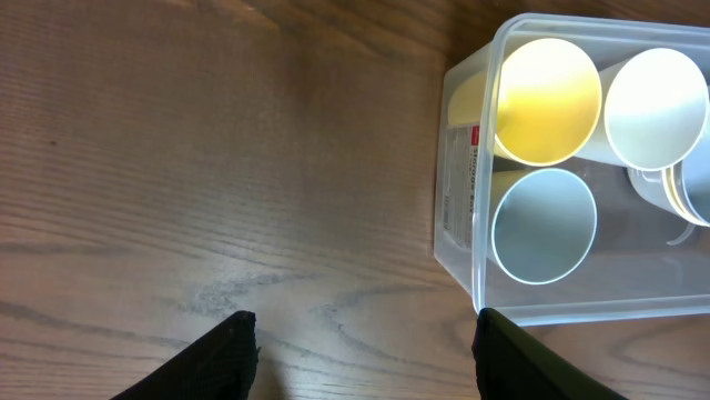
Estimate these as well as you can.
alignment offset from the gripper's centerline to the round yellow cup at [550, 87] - Right 13.4 centimetres, then up 3.3 centimetres.
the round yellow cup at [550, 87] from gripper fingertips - 23.4 centimetres.
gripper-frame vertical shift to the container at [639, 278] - Down 15.1 centimetres.
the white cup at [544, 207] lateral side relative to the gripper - Right.
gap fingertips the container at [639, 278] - 38.1 centimetres.
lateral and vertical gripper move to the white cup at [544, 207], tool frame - Right 14.0 centimetres, then down 5.1 centimetres.
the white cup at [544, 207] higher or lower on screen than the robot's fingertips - Higher.
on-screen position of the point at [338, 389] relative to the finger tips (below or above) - Below.
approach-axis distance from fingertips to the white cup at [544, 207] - 17.0 centimetres.
